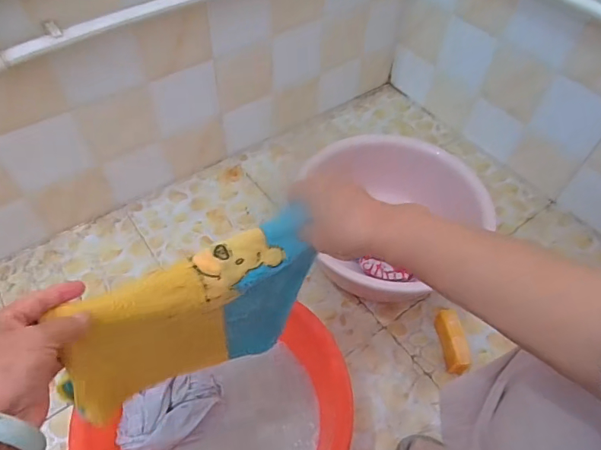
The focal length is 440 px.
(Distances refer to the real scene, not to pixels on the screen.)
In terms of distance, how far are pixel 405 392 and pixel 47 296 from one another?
2.053ft

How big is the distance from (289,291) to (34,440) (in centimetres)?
31.5

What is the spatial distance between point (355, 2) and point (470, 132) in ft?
1.452

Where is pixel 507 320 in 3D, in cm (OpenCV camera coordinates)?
(14.5, 6.7, 30.5)

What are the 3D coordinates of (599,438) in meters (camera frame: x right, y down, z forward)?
(0.224, 0.161, 0.327)

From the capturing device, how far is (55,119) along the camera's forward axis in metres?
0.785

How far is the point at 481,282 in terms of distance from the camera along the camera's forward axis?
31.5cm

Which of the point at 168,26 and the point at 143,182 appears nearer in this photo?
the point at 168,26

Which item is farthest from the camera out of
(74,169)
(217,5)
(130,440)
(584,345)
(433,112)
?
(433,112)

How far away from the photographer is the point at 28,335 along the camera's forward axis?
1.030ft

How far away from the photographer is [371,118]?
1.221 metres

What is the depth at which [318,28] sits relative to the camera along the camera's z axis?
1.036 metres

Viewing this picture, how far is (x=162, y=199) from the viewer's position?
1.049m

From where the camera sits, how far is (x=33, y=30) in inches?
26.76

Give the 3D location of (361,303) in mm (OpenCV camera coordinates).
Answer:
(126, 162, 896)

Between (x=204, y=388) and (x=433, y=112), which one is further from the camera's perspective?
(x=433, y=112)

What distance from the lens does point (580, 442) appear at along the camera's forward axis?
33.8 cm

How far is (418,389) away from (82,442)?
0.550 meters

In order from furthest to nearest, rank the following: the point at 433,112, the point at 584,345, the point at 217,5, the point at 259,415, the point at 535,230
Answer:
the point at 433,112
the point at 535,230
the point at 217,5
the point at 259,415
the point at 584,345

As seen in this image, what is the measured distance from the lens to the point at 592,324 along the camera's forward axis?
258 millimetres

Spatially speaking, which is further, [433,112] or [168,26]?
[433,112]

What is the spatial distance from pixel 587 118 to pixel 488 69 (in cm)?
25.0

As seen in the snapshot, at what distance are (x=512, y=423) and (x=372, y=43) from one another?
1.026m
